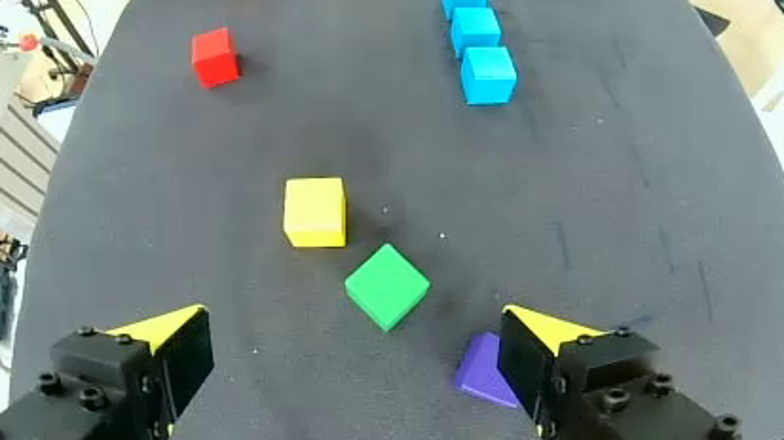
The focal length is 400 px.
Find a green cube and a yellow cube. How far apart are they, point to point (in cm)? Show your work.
Green cube: at (388, 289), depth: about 18.6 cm
Yellow cube: at (312, 200), depth: about 21.0 cm
Gap in the image plane: about 5.7 cm
Depth gap = 21.0 - 18.6 = 2.4 cm
Distance = sqrt(gap in the image plane^2 + depth gap^2) = sqrt(5.7^2 + 2.4^2) = 6.2 cm
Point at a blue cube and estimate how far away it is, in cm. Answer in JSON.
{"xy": [490, 76], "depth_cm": 25.0}
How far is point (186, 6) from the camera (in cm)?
35.1
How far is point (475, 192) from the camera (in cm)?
24.3
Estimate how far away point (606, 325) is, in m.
0.197
